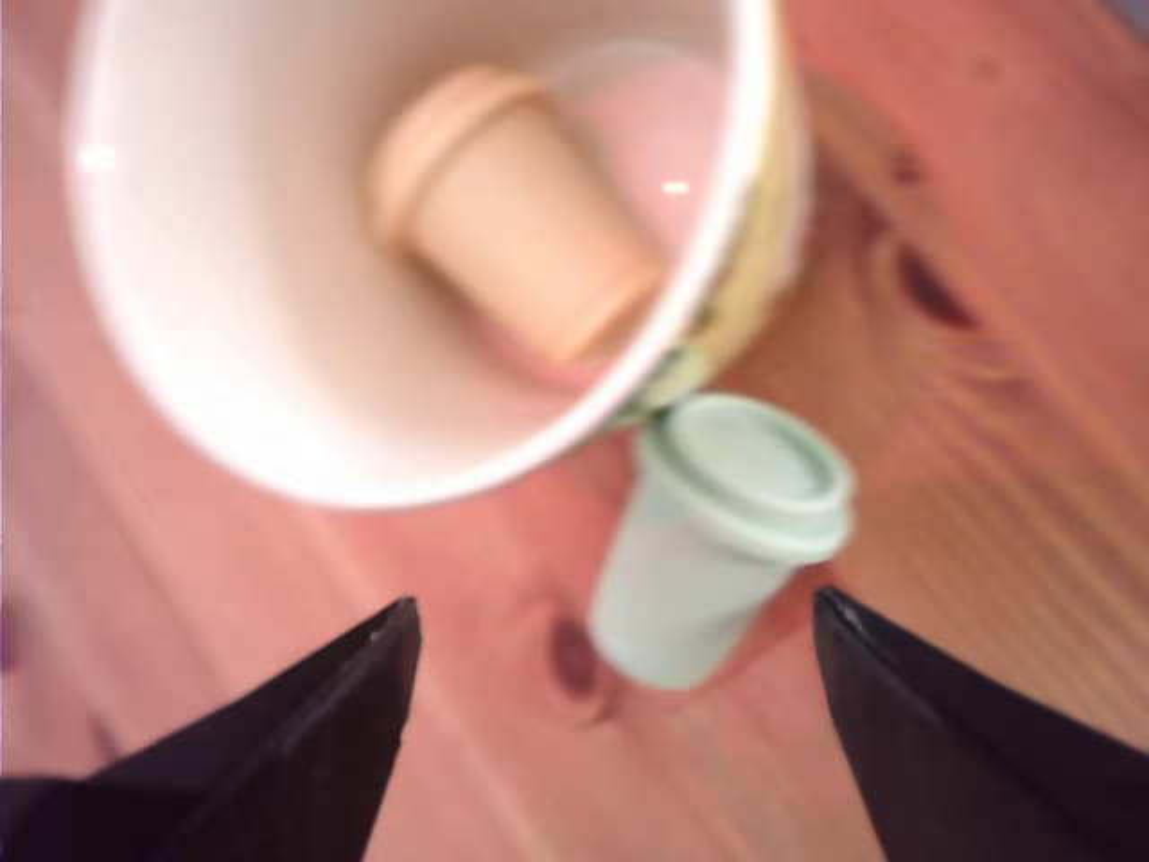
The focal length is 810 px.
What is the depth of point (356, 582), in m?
0.189
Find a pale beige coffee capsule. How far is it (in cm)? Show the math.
Location: (485, 189)
Edges: (401, 117), (648, 300)
Size in the image = √((648 − 401)² + (300 − 117)²) = 307 px
Physical size ≈ 4.7 cm
Depth = focal length × physical size / size in the image = 810 × 4.7 / 307 = 12.4 cm
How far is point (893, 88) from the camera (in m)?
0.136
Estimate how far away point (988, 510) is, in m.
0.137
